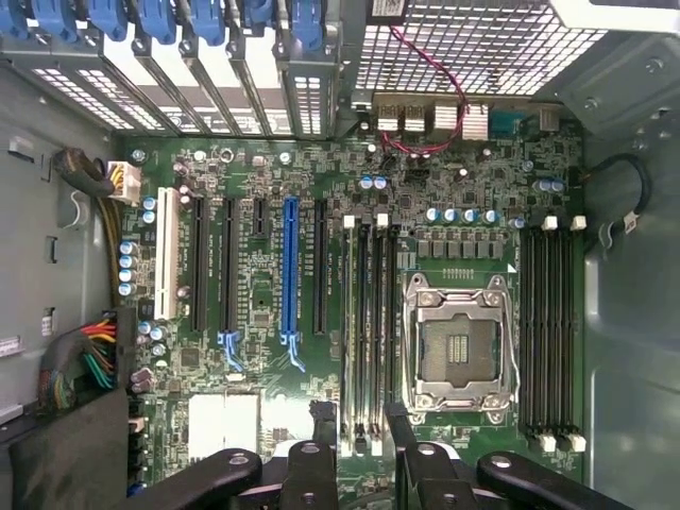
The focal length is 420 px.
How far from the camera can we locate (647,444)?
9.44 inches

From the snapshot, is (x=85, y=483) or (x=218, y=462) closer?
(x=218, y=462)

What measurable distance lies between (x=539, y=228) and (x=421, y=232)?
80 mm

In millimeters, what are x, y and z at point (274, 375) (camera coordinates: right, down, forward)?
(-44, 79, 286)

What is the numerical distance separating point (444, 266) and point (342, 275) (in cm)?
7.2

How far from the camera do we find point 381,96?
0.263m

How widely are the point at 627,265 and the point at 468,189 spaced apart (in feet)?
0.363

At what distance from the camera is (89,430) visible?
0.712 feet

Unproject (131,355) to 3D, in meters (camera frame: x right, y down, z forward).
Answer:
(-0.136, 0.063, 0.272)

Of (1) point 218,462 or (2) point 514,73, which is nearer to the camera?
(1) point 218,462

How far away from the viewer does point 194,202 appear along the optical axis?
281mm

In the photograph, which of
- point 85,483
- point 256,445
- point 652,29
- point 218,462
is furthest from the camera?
point 256,445

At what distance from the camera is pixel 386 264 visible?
29.0cm

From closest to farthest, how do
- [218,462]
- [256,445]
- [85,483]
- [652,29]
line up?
[218,462]
[652,29]
[85,483]
[256,445]

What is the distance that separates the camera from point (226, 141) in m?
0.291

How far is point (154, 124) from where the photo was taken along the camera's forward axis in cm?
26.7

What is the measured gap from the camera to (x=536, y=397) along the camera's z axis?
0.949 feet

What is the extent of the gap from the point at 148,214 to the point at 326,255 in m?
0.123

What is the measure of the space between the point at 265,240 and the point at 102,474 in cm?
16.6

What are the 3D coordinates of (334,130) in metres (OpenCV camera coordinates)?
(-0.003, -0.086, 0.277)

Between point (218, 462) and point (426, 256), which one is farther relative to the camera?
point (426, 256)

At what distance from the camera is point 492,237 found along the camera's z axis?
0.966 ft

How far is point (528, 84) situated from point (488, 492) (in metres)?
0.231
